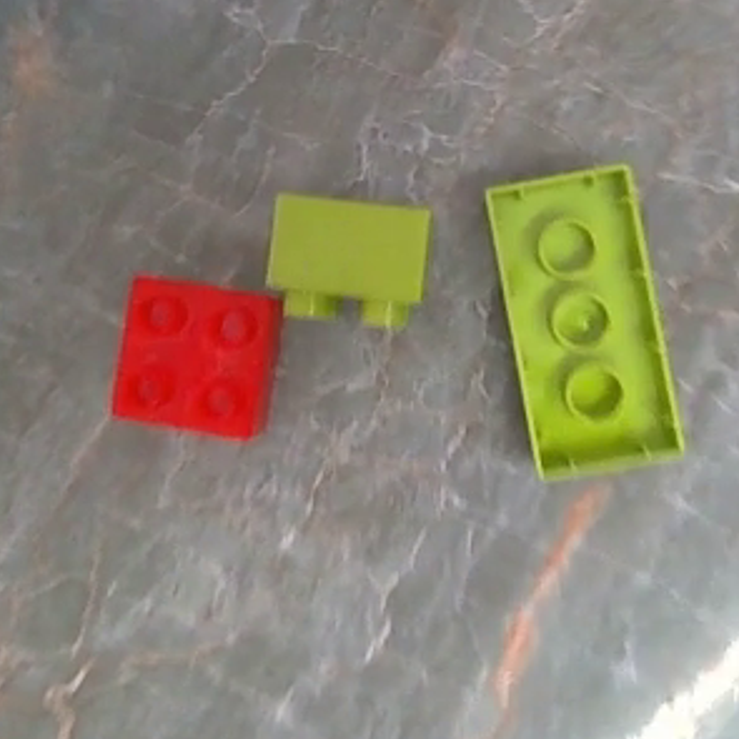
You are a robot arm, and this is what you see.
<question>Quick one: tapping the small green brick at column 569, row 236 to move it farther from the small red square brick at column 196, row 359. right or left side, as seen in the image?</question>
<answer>left</answer>
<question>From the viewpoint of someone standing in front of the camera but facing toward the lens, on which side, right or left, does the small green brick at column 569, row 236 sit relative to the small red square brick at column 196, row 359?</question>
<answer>left</answer>
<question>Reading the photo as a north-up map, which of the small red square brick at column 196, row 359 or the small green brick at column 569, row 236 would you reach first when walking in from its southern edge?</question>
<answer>the small red square brick</answer>
